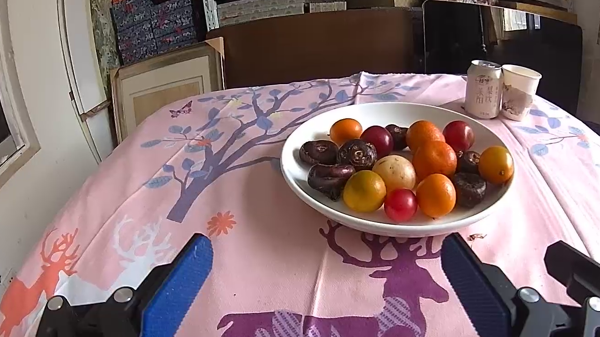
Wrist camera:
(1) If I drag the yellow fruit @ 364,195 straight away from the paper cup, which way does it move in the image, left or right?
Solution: left
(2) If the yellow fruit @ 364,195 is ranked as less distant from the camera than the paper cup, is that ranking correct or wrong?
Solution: correct
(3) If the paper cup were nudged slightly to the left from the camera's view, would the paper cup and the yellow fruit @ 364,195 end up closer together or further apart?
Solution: closer together
